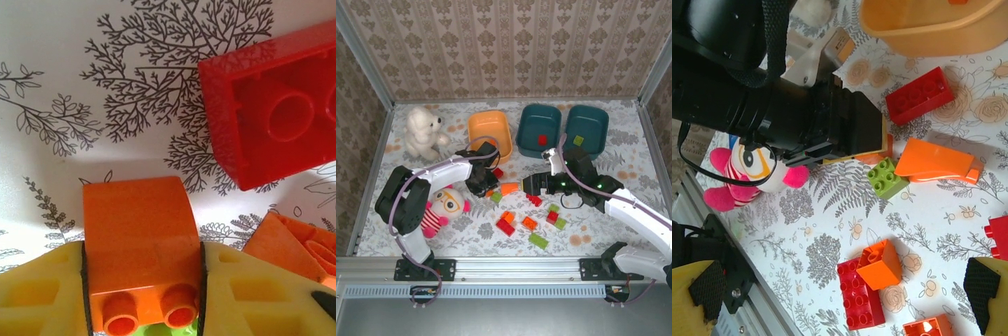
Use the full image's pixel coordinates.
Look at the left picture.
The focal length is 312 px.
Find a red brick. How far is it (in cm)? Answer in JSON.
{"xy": [302, 97], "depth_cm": 7.4}
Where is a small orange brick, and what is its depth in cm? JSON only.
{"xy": [139, 229], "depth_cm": 8.8}
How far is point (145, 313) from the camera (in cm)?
8.7
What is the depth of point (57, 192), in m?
0.098
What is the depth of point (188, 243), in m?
0.086
